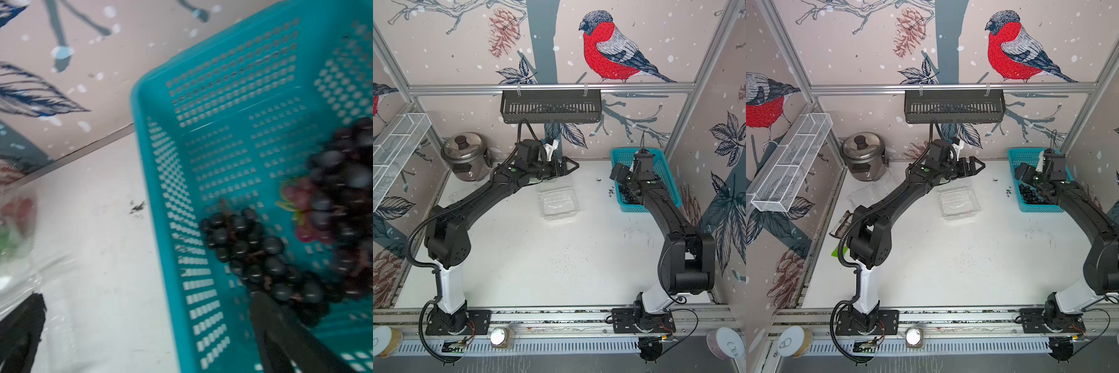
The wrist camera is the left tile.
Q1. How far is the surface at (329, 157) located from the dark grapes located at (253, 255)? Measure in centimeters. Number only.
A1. 11.2

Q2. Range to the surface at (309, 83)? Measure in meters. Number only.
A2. 0.324

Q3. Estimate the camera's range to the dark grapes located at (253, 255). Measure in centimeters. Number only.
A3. 24.3

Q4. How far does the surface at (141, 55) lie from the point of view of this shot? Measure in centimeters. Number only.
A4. 32.4

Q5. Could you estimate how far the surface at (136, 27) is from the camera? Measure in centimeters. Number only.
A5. 28.8

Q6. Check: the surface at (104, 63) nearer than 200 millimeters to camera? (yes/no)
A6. No

